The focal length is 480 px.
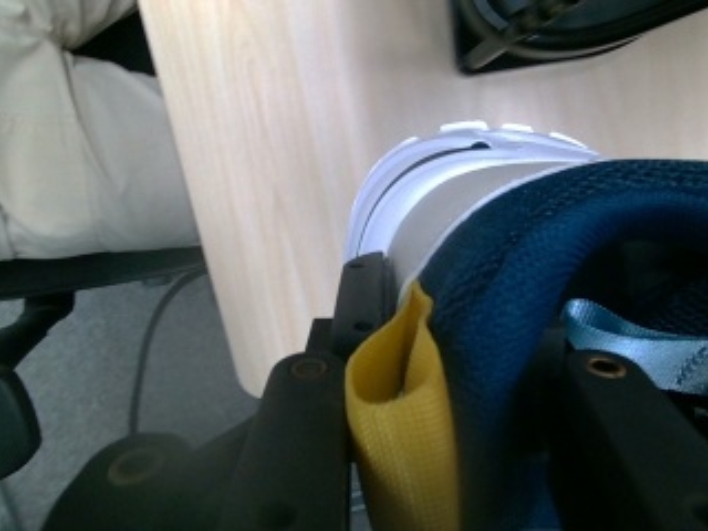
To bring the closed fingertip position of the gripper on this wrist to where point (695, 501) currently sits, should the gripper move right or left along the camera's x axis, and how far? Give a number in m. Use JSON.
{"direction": "right", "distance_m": 0.018}

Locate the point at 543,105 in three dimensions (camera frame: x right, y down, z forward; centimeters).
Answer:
(15.8, -13.4, 39.1)

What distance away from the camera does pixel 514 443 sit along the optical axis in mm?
73

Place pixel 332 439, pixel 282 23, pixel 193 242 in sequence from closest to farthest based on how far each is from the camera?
pixel 332 439 < pixel 282 23 < pixel 193 242

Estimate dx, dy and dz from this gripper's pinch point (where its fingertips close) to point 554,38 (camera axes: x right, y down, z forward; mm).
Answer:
(103, -141, 165)

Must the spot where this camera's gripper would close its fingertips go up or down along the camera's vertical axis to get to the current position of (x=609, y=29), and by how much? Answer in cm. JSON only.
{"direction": "up", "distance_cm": 14.6}

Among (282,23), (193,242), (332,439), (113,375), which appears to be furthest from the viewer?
(113,375)

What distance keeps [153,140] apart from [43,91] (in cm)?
10.2

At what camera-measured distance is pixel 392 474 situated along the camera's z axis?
0.062 m

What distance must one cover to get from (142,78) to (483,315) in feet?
1.752

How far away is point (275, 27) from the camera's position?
37.9 centimetres

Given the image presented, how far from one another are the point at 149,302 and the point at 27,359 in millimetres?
307

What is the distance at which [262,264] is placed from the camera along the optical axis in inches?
16.47

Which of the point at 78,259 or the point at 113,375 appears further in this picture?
the point at 113,375

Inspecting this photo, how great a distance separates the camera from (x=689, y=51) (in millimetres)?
382

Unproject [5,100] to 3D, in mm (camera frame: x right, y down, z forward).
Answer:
(-310, -147, 447)

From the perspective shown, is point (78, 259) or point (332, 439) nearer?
point (332, 439)

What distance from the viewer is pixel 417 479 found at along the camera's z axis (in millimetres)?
62

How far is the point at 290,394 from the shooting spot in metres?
0.068

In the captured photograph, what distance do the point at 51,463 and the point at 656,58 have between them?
1.403 metres

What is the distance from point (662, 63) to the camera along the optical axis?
1.259 feet

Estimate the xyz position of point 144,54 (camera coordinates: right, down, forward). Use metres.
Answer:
(-0.228, -0.232, 0.539)

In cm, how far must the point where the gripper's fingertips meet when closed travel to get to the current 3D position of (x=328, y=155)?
30.6

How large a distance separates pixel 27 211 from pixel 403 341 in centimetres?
50.5

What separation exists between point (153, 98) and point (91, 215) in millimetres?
132

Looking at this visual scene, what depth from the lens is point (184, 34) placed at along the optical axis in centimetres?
37.9

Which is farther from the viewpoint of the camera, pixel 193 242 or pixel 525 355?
pixel 193 242
